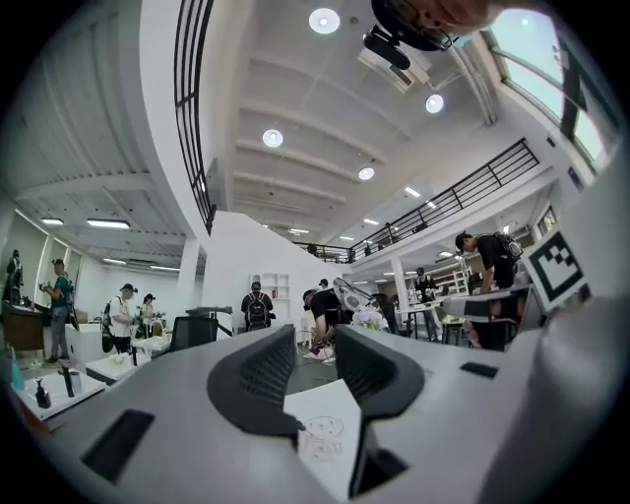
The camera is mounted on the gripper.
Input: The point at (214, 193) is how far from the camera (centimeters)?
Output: About 583.9 cm.
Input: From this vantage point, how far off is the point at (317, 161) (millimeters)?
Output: Depth: 5683 mm.
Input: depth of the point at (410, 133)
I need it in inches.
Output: Approximately 158.8 in.
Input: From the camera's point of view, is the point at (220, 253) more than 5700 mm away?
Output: No.
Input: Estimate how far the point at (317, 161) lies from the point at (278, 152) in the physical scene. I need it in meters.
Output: Around 1.657 m.
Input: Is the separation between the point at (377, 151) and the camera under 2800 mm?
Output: No.
